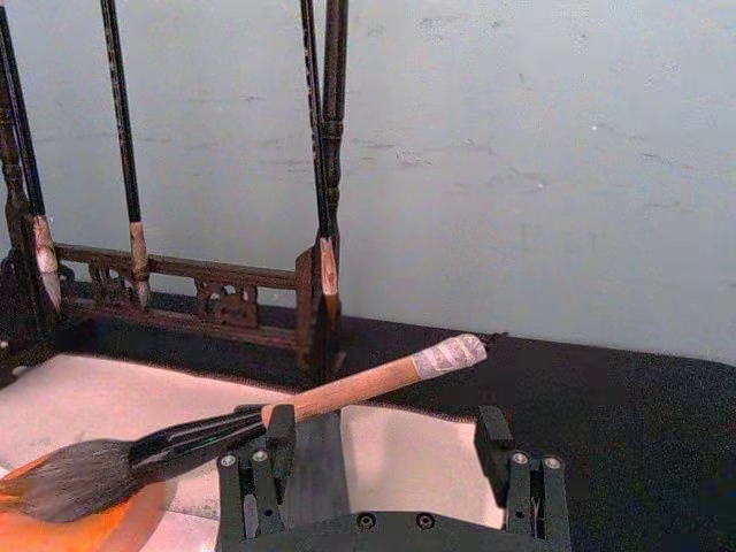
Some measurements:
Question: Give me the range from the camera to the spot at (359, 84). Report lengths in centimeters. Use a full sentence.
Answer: The depth of the spot at (359, 84) is 41.7 centimeters.

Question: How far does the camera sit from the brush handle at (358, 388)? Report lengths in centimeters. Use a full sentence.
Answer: The camera sees the brush handle at (358, 388) at a depth of 22.6 centimeters.

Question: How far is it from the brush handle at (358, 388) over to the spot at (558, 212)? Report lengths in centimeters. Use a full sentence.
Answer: In the real scene, the brush handle at (358, 388) and the spot at (558, 212) are separated by 29.0 centimeters, point to point.

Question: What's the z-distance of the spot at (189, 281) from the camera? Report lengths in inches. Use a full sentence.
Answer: From the viewpoint of this photo, the spot at (189, 281) is 21.0 inches away.

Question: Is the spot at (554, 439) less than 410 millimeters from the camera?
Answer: yes

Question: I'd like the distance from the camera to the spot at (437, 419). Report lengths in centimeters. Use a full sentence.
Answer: The camera sees the spot at (437, 419) at a depth of 33.5 centimeters.

